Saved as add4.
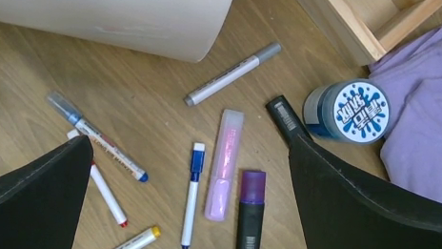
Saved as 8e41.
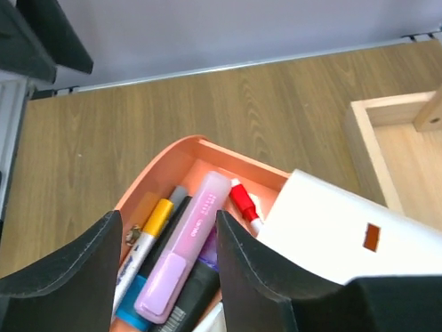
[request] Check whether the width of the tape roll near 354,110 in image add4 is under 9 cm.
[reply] yes
